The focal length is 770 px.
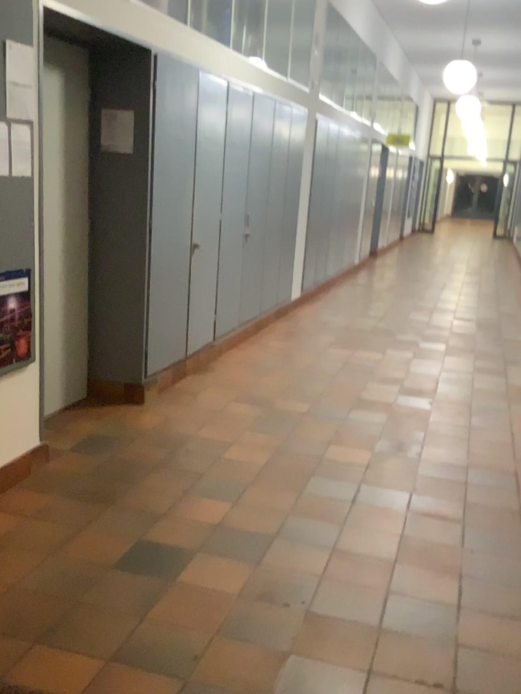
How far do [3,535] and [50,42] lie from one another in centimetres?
263

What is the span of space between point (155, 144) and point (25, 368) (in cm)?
179

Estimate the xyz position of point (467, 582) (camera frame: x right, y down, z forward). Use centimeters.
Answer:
(80, 91, 295)

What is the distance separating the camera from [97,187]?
4.74m

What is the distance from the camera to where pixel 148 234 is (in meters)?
4.73

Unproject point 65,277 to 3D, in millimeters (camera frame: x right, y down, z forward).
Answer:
(-1169, -413, 4582)

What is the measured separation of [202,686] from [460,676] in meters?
0.80

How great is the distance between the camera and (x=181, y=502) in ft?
11.4

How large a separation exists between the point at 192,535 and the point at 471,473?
1680 mm

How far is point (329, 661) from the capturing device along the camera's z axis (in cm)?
238

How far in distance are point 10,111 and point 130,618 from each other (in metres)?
2.08

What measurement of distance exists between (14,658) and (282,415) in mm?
2717

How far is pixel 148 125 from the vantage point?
4.59 meters

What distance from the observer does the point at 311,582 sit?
286cm

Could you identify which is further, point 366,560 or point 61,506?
point 61,506

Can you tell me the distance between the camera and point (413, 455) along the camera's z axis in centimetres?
428

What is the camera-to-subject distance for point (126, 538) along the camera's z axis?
309cm

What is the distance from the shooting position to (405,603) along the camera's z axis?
2.76 m

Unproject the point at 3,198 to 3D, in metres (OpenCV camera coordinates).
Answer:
(-1.07, -0.62, 3.18)
